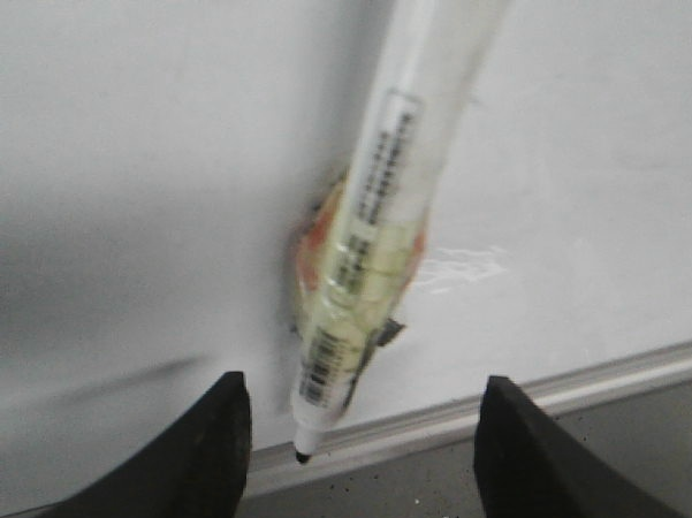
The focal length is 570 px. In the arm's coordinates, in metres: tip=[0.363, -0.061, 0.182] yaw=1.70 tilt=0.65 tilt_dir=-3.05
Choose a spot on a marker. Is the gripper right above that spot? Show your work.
Marker: pixel (359, 252)
Spot straight below the gripper: (354, 416)
Gap right in the image: about -0.003 m
Gap up in the image: about 0.030 m
Image right, in the arm's axes = (cos(yaw), sin(yaw)) = (cos(1.70), sin(1.70)) = (-0.129, 0.992)
Image up, in the arm's axes = (-sin(yaw), cos(yaw)) = (-0.992, -0.129)
Move = gap right * image right + gap up * image up = -0.003 * (-0.129, 0.992) + 0.030 * (-0.992, -0.129) = (-0.029, -0.007) m
Goal = tip + move = (0.363, -0.061) + (-0.029, -0.007) = (0.334, -0.068) m
Length of the move = sqrt((-0.029)^2 + (-0.007)^2) = 0.030 m
Lined up (within 0.02 m)? 0.030 >= 0.02, so no
